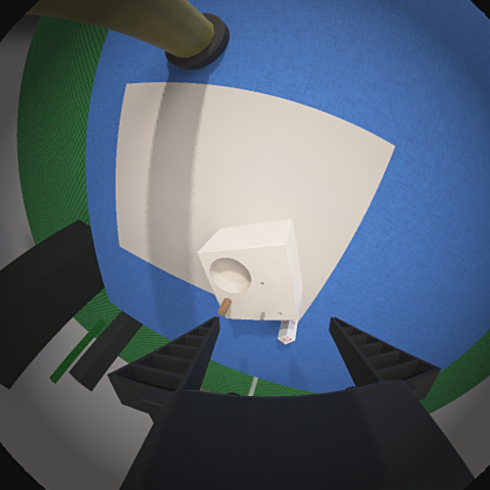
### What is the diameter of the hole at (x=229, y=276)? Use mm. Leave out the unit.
53

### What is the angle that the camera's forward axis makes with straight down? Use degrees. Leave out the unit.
33

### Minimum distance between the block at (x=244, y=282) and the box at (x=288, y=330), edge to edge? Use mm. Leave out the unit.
52

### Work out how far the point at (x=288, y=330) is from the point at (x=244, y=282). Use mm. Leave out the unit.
114

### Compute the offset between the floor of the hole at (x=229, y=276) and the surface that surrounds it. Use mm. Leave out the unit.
19

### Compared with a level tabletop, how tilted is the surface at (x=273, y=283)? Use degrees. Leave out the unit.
0

